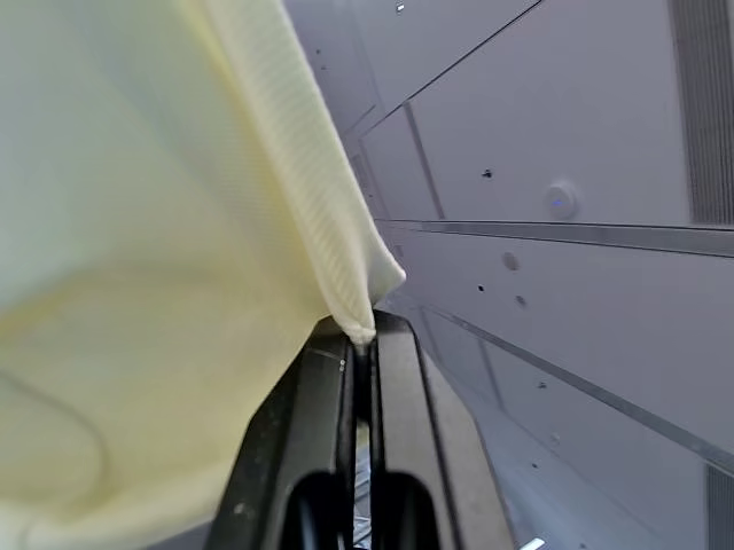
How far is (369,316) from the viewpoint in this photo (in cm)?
7.6

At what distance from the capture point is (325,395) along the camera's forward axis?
0.064 meters

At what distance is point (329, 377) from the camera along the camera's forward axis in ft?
0.220

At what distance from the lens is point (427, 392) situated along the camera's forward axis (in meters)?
0.064

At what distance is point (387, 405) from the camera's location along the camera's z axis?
6.2 centimetres

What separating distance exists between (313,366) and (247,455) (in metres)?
0.019

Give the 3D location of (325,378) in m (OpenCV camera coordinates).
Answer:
(-0.008, 0.016, 0.067)

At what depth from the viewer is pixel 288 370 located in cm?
6.8

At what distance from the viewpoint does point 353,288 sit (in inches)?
3.00

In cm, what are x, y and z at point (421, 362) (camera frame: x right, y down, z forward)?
(1.1, 1.3, 6.9)

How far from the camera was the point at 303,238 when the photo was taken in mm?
75

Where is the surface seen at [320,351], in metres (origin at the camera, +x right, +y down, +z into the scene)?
(-0.010, 0.012, 0.071)

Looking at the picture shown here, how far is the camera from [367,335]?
0.242ft
